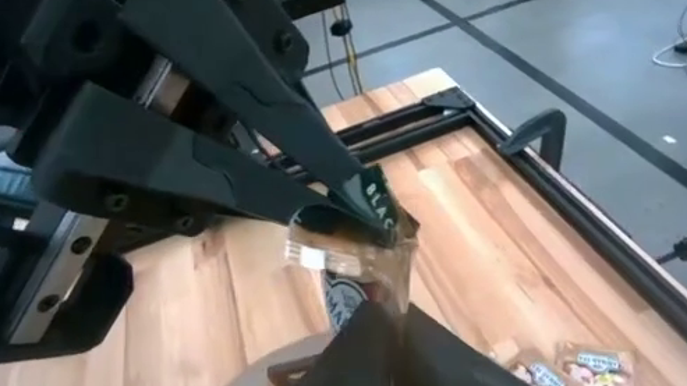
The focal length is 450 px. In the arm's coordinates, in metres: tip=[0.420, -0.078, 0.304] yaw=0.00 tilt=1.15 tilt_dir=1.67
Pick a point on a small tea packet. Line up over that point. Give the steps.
Small tea packet: at (597, 367)
Spot straight below the gripper: below the image
Offset right in the image: about 0.152 m
Offset up in the image: about 0.137 m
Image right, in the arm's axes = (cos(yaw), sin(yaw)) = (cos(0.00), sin(0.00)) = (1.000, 0.000)
Image up, in the arm's axes = (-sin(yaw), cos(yaw)) = (0.000, 1.000)
Move = offset right * image right + offset up * image up = 0.152 * (1.000, 0.000) + 0.137 * (0.000, 1.000) = (0.152, 0.137) m
New position = tip + move = (0.420, -0.078) + (0.152, 0.137) = (0.572, 0.059) m
Length of the move = sqrt(0.152^2 + 0.137^2) = 0.205 m
Lined up before moving (within 0.02 m)? 0.205 >= 0.02, so no
